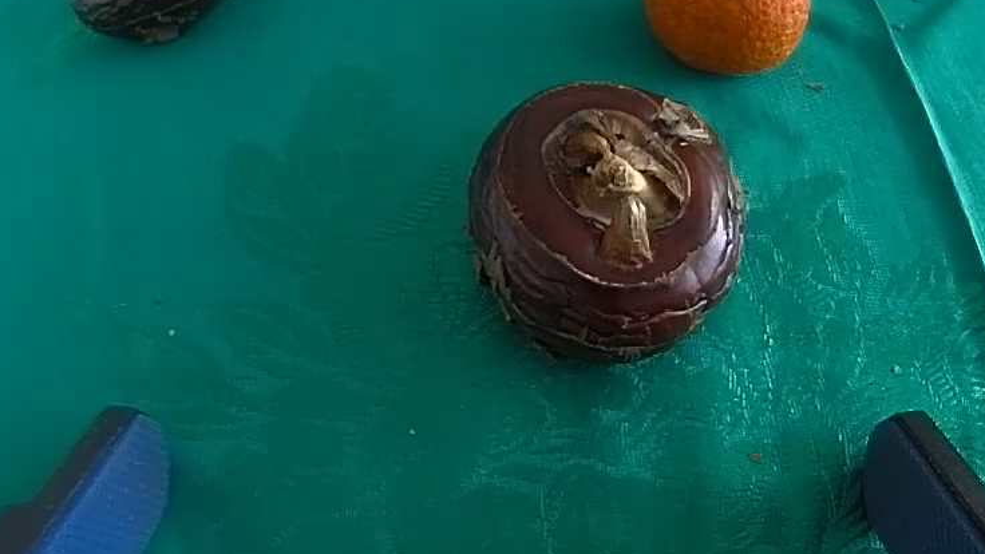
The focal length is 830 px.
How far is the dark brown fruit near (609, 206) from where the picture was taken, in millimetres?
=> 112 mm.
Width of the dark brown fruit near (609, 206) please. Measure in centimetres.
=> 4.0 cm.
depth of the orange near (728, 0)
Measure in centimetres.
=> 14.2 cm.
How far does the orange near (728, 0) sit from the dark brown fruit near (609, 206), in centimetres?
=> 5.4 cm.
